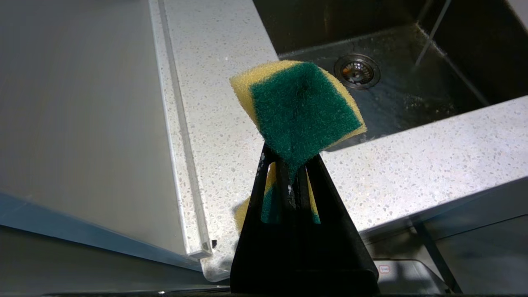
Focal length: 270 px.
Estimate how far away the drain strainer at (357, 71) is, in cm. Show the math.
Real size ≈ 11.9 cm
Opposite edges: (334, 71), (379, 71)
Size in the image = 379 − 334 = 45 px
Depth = focal length × real size ÷ size in the image = 270 × 11.9 ÷ 45 = 71.4 cm
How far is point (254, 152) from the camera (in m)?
0.305
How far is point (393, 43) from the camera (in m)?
0.734
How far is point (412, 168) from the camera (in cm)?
28.1
